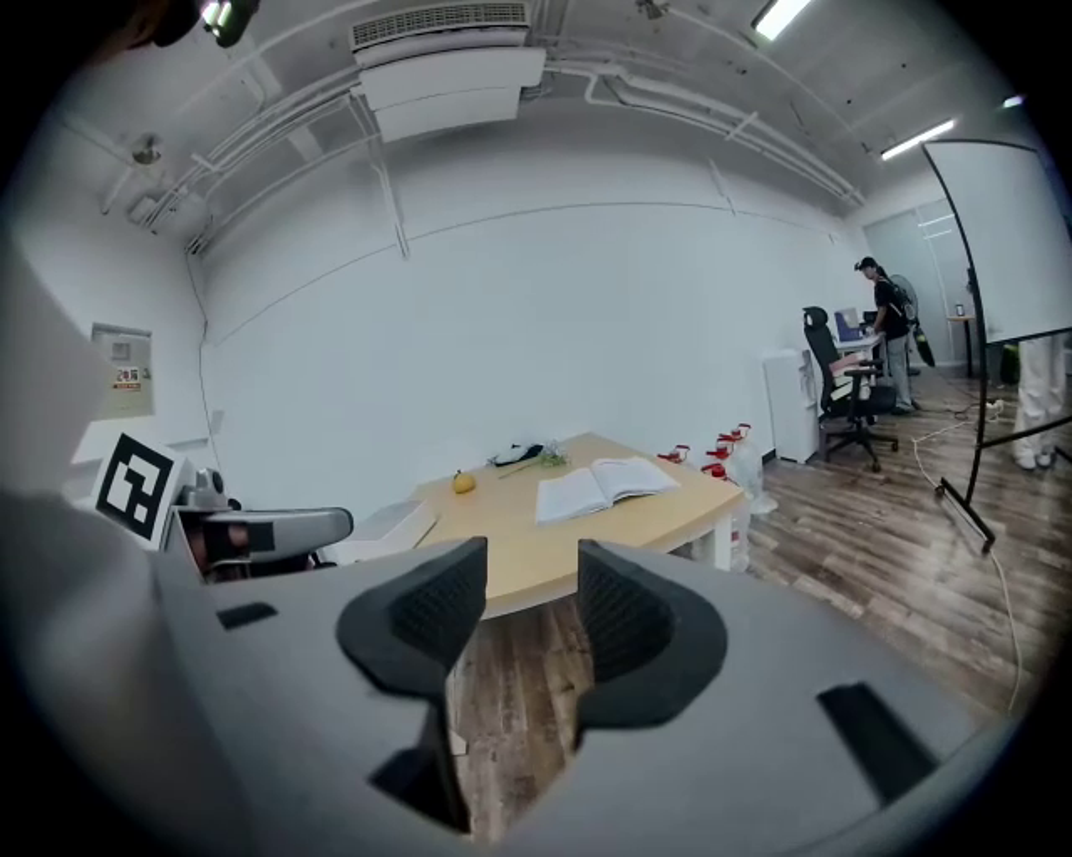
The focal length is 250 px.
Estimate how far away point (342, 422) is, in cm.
120.3
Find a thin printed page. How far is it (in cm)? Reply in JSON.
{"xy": [575, 496], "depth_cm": 64.7}
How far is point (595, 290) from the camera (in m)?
1.37
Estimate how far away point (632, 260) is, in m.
1.39
